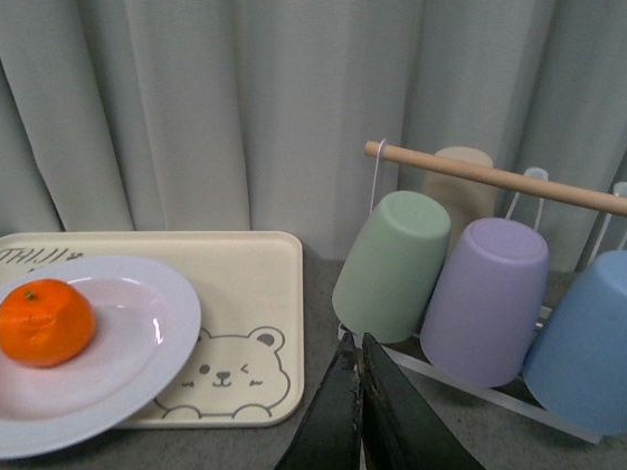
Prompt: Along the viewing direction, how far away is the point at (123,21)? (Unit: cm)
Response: ~42.4 cm

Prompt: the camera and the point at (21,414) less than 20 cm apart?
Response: nope

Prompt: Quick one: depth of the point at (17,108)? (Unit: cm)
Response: ~46.5 cm

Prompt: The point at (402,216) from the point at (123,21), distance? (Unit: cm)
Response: ~32.8 cm

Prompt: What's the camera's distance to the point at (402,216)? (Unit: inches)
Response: ~12.4 in

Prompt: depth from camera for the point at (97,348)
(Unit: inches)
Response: ~16.1 in

